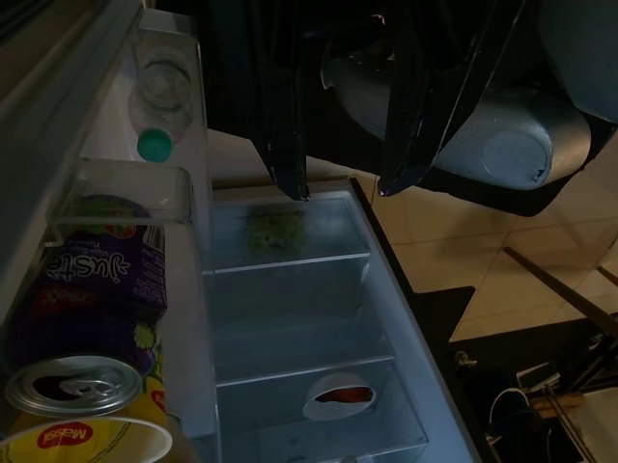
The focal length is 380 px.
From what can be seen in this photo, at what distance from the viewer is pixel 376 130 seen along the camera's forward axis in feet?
1.532

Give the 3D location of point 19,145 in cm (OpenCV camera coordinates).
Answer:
(-14.1, -4.4, 18.5)

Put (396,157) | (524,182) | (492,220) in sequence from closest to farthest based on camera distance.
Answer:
(396,157) → (524,182) → (492,220)

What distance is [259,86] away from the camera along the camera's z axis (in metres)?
0.072

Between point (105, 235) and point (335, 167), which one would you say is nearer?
point (105, 235)

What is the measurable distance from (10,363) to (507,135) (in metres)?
0.366

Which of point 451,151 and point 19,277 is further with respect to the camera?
point 451,151

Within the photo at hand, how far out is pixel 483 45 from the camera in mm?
65

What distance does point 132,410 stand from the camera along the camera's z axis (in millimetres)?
208

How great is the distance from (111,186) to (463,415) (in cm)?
59.0

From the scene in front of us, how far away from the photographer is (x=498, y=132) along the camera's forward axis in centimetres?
32.9

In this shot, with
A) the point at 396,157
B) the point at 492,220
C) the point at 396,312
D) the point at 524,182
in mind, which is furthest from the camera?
the point at 492,220

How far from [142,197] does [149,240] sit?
0.026 meters

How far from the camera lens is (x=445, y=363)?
2.098ft

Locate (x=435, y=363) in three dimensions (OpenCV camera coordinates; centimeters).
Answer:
(21.2, 21.5, 63.9)

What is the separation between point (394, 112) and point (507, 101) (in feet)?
0.953

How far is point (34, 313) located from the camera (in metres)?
0.157

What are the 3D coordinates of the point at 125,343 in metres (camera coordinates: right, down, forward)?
(-0.083, 0.049, 0.171)

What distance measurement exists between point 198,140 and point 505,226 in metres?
1.190

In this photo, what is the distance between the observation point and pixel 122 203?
199 mm

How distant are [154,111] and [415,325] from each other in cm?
54.7

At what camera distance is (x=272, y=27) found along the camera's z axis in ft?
0.210

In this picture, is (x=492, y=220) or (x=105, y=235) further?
(x=492, y=220)
